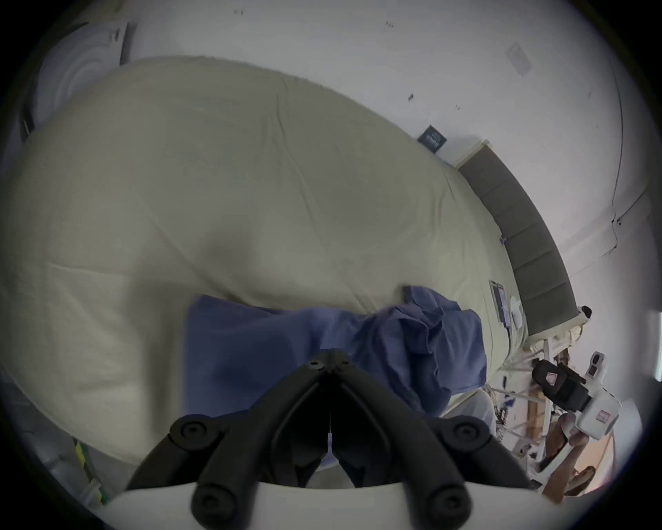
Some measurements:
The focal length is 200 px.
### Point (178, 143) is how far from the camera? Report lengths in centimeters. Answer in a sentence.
Point (178, 143) appears at a camera distance of 15.7 cm.

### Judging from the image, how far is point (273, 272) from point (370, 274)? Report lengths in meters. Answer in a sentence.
The estimated distance from point (370, 274) to point (273, 272) is 0.110 m.

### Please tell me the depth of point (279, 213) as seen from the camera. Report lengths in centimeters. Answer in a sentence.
The distance between the lens and point (279, 213) is 19.2 cm.

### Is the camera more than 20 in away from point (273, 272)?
No

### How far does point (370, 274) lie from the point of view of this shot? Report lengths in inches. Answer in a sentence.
The distance from the camera to point (370, 274) is 8.7 in.

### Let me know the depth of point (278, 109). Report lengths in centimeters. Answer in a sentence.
In camera coordinates, point (278, 109) has a depth of 27.7 cm.

